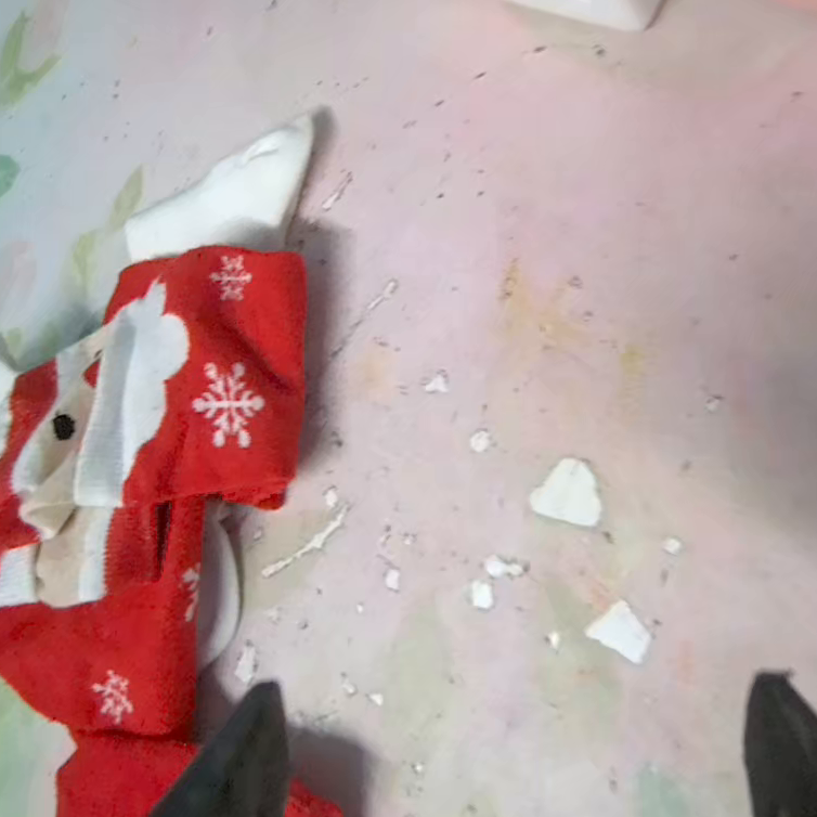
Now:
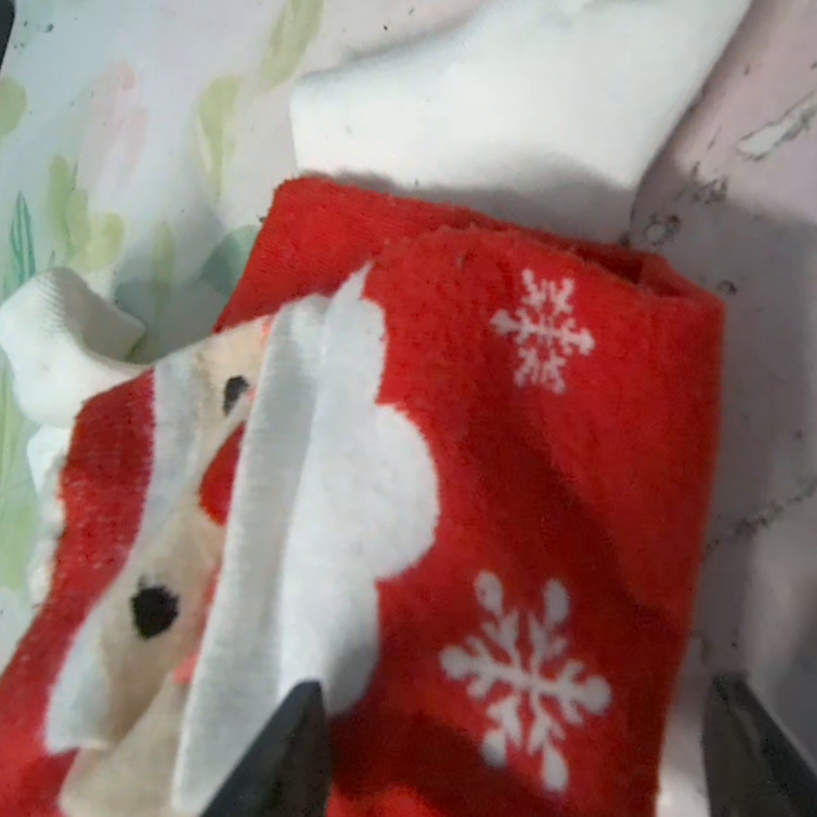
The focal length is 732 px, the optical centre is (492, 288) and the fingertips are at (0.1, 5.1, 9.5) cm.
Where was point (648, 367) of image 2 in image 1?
[275, 282]
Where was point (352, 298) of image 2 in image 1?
[154, 287]
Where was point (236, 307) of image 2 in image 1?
[100, 325]
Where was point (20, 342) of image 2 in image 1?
out of view
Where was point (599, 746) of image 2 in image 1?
[261, 423]
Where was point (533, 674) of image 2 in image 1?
[231, 400]
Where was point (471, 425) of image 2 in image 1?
[201, 312]
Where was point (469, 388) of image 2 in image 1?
[199, 295]
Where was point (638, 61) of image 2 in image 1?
[272, 177]
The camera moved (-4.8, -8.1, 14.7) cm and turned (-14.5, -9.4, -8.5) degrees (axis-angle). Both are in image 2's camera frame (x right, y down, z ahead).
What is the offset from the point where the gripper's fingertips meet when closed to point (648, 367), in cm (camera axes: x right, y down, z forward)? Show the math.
In image 1: (275, 282)
Lens distortion: small
With the camera's turn undone = (275, 282) rotated by (14.5, 9.4, 8.5) degrees = (412, 72)
Shift in y = 72 - 367 = -295 px
Pixels from centre = 72 - 288 = -216 px
Depth = (focal length * move down - pixels from centre * move ahead) / shift = (732 * (-8.1) - (-216) * 14.7) / (-295) = (-5929.2 - (-3175.2)) / (-295) = -2754 / (-295) = 9.3 cm
Right of the camera = (x - centre x) * depth / focal length = (648 - 492) * 9.3 / 732 = 2.0 cm
Down from the camera = (y - centre y) * depth / focal length = (367 - 288) * 9.3 / 732 = 1.0 cm
Offset = (right, down, depth) - fingertips = (2.0, 1.0, 9.3) - (0.1, 5.1, 9.5) = (1.9, -4.1, -0.2) cm
Would the fingertips close on that exact spot? no
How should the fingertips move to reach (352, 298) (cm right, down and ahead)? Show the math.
In image 1: (154, 287)
Lens distortion: small
With the camera's turn undone = (154, 287) rotated by (14.5, 9.4, 8.5) degrees = (298, 63)
Shift in y = 63 - 298 = -235 px
Pixels from centre = 63 - 288 = -225 px
Depth = (focal length * move down - pixels from centre * move ahead) / shift = (732 * (-8.1) - (-225) * 14.7) / (-235) = (-5929.2 - (-3307.5)) / (-235) = -2621.7 / (-235) = 11.2 cm
Right of the camera = (x - centre x) * depth / focal length = (352 - 492) * 11.2 / 732 = -2.1 cm
Down from the camera = (y - centre y) * depth / focal length = (298 - 288) * 11.2 / 732 = 0.2 cm
Offset = (right, down, depth) - fingertips = (-2.1, 0.2, 11.2) - (0.1, 5.1, 9.5) = (-2.2, -4.9, 1.7) cm
Would the fingertips close on that exact spot? no
